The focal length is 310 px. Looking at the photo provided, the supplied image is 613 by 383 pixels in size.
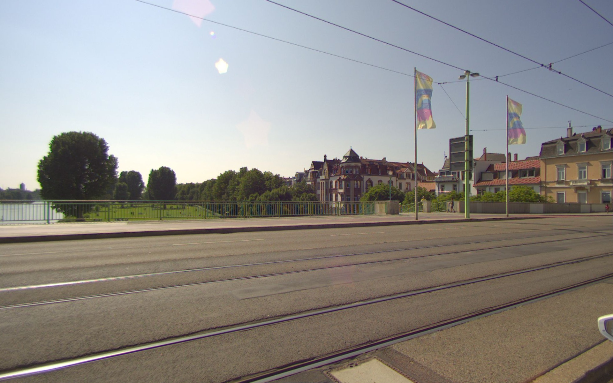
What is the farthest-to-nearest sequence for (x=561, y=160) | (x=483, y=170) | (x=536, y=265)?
(x=483, y=170), (x=561, y=160), (x=536, y=265)

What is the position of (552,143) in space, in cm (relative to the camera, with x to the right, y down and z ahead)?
(3877, -774, 4997)

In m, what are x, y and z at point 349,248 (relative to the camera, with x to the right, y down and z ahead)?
(1.08, 1.40, 8.35)

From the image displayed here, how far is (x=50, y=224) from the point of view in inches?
516

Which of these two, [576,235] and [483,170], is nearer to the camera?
[576,235]

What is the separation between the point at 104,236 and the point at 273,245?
22.3ft

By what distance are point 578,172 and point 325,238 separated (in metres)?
54.0

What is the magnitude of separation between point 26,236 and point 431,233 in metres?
14.8

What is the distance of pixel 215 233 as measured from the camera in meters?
12.4

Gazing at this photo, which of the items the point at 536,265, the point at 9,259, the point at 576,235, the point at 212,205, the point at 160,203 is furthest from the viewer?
the point at 212,205

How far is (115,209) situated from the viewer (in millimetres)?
16339

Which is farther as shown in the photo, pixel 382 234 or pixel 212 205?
pixel 212 205

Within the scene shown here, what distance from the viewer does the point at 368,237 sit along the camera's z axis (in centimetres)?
1146

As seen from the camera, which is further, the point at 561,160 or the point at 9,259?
the point at 561,160

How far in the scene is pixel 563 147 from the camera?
48.7 m

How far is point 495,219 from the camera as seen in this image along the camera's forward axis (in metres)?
22.4

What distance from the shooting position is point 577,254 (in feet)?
26.3

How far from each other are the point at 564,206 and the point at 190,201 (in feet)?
142

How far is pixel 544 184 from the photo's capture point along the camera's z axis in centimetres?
5122

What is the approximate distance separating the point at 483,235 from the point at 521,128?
65.5 ft

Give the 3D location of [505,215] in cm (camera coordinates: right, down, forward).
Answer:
(1610, 172, 2576)

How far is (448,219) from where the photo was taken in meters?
22.1

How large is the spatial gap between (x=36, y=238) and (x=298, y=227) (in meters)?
10.0
